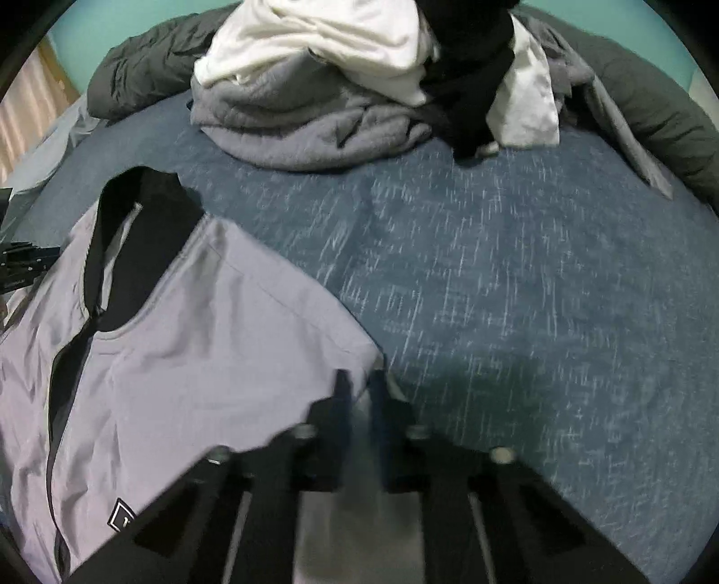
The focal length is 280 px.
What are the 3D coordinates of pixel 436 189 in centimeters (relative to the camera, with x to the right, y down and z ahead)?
(6.0, -9.3, 19.6)

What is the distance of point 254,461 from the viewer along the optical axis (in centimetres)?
6.6

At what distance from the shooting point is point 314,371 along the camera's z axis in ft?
0.428

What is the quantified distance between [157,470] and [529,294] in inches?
10.01

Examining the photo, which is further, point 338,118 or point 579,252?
point 338,118

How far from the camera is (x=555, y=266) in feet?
0.534

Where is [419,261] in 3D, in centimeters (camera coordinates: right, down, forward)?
(3.8, -3.0, 16.9)

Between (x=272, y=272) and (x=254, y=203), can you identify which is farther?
(x=254, y=203)

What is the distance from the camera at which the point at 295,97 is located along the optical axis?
18.0 centimetres

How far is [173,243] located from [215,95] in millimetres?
172

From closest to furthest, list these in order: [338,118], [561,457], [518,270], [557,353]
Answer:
1. [561,457]
2. [557,353]
3. [518,270]
4. [338,118]

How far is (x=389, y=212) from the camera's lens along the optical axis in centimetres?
18.7

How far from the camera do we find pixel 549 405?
12.7cm

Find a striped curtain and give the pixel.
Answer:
(27, 117)

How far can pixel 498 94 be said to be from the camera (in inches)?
6.88

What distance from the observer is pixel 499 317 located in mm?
151

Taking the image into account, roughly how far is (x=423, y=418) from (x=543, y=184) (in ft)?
0.760

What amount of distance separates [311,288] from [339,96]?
181 millimetres
